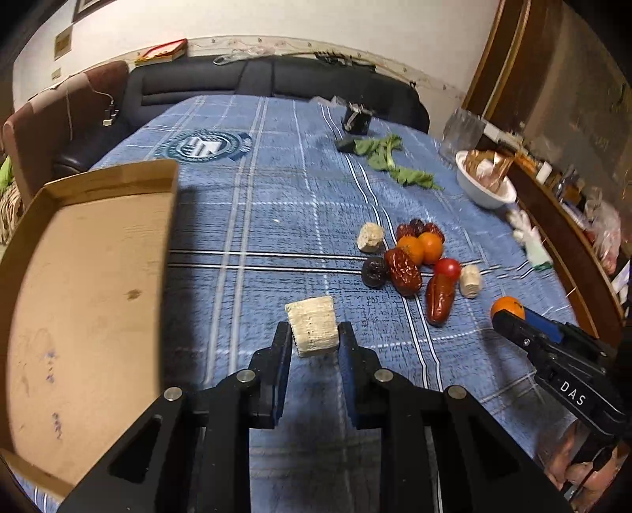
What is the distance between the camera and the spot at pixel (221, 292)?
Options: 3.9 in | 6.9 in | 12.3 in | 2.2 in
6.9 in
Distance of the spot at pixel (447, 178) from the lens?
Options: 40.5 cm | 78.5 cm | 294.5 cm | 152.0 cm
40.5 cm
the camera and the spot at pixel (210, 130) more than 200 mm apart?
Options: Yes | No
Yes
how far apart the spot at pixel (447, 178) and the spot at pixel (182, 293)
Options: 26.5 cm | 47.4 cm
47.4 cm
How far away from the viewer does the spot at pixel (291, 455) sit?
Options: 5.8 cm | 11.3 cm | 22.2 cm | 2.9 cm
11.3 cm
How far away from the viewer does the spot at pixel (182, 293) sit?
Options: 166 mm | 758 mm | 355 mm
166 mm
